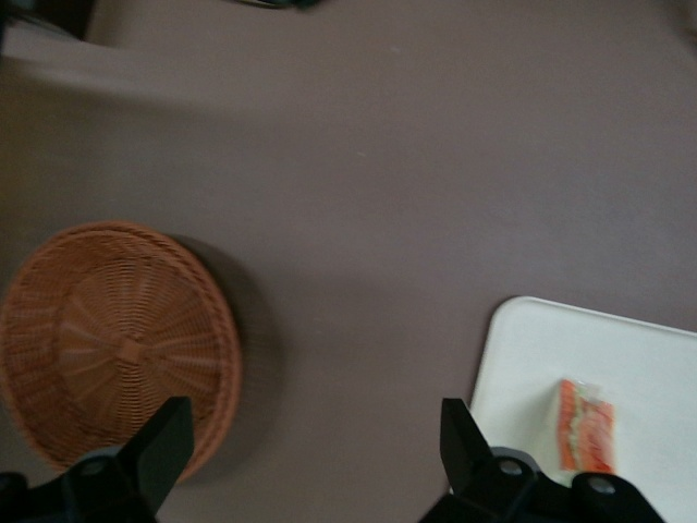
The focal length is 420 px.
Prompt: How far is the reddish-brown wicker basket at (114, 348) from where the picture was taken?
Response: approximately 486 millimeters

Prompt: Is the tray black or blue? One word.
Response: White.

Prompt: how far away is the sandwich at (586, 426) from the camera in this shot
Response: approximately 368 millimeters

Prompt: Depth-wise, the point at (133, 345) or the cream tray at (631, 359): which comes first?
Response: the cream tray at (631, 359)

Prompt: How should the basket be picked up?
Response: Gently pinch its rim.

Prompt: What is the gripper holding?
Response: The gripper isn't holding anything.

